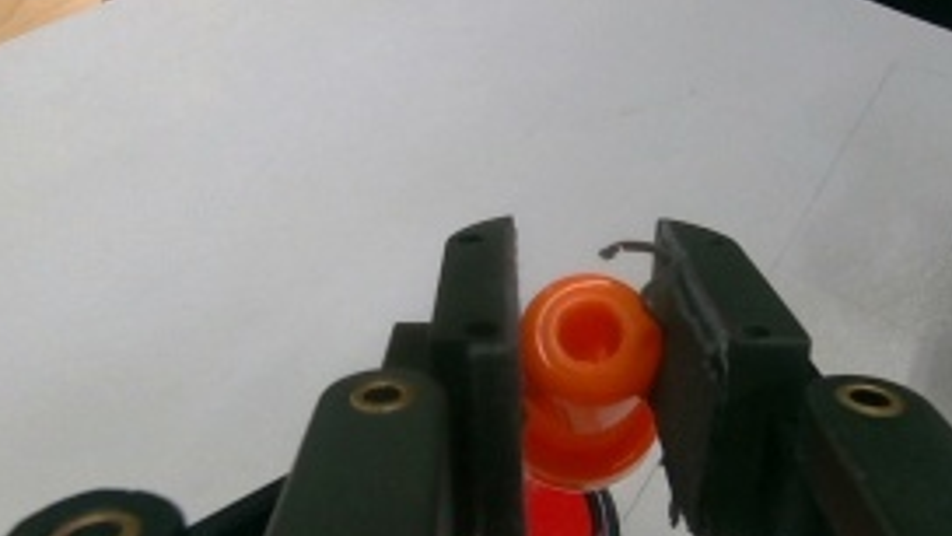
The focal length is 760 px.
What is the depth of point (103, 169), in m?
0.26
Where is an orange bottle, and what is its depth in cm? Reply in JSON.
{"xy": [589, 331], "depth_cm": 10.2}
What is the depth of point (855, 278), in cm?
27.8
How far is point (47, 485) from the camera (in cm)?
18.7
